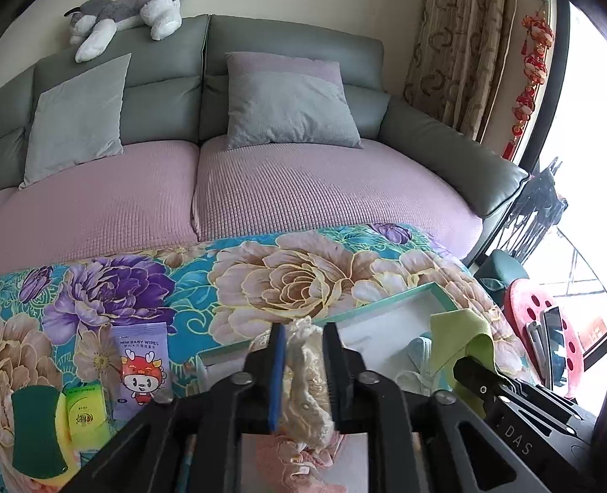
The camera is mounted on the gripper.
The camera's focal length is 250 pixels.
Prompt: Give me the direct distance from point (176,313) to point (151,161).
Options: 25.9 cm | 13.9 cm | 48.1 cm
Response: 48.1 cm

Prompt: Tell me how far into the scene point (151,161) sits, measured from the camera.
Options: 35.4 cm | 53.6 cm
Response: 53.6 cm

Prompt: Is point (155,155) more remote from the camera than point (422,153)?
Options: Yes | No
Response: No

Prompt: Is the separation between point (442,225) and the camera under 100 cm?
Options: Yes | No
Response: Yes

